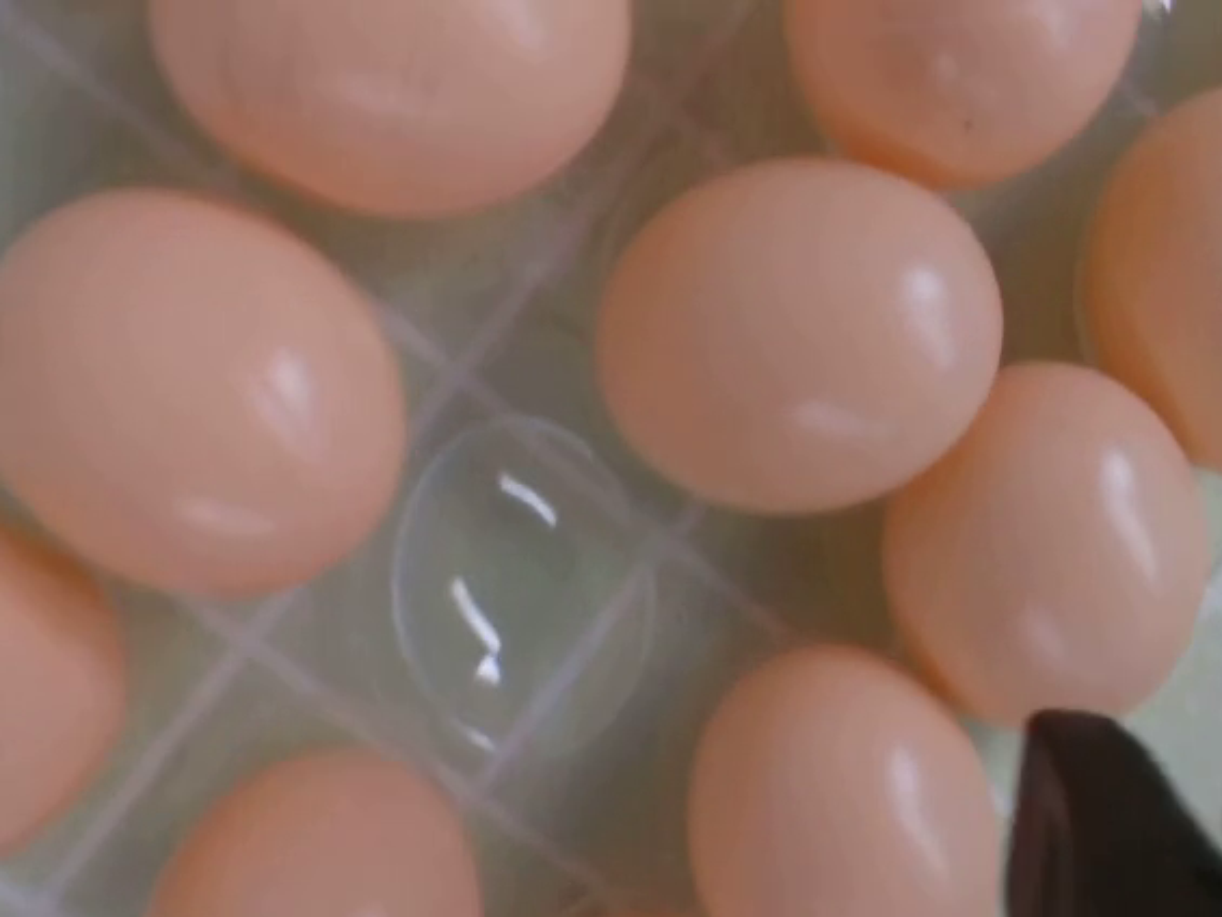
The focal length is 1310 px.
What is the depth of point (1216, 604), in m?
0.222
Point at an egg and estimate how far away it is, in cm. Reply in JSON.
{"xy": [801, 329], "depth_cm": 16.4}
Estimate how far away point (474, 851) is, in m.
0.203
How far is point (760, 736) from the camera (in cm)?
17.8
